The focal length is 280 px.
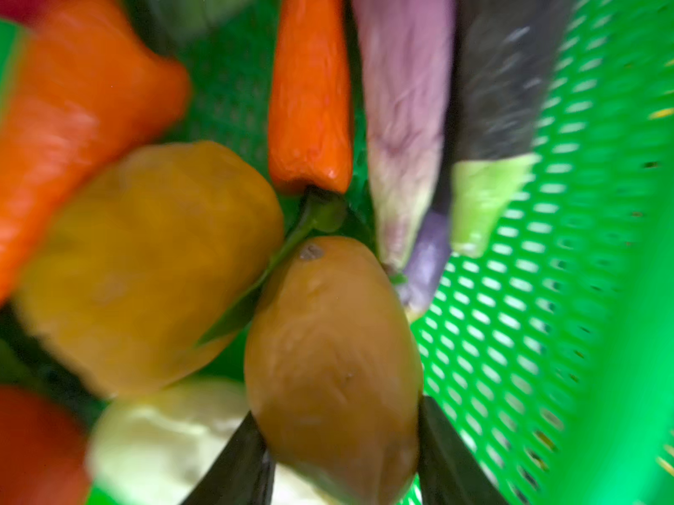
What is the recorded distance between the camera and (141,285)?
0.261 feet

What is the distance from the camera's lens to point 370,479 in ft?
0.221

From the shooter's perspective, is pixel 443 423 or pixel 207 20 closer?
pixel 443 423

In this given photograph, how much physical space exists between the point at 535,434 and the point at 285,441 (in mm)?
87

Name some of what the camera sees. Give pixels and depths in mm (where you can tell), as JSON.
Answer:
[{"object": "brown potato", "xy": [327, 349]}, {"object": "carrot", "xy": [53, 166], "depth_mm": 80}, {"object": "orange pepper", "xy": [311, 96], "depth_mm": 98}]

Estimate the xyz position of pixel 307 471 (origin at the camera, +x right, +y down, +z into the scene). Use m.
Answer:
(-0.007, 0.050, 0.069)

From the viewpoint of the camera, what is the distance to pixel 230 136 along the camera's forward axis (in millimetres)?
124

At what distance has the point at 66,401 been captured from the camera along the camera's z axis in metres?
0.109

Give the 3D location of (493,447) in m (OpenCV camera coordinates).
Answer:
(0.061, 0.071, 0.107)

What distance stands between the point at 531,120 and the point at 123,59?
0.398 ft

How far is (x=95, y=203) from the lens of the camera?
8.0 centimetres

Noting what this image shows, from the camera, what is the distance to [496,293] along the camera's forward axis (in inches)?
4.59

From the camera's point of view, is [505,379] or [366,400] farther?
[505,379]

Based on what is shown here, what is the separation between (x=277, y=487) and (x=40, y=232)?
0.309ft

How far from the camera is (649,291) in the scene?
3.02 inches

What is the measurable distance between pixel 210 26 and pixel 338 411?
119 millimetres

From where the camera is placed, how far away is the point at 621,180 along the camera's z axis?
87 millimetres
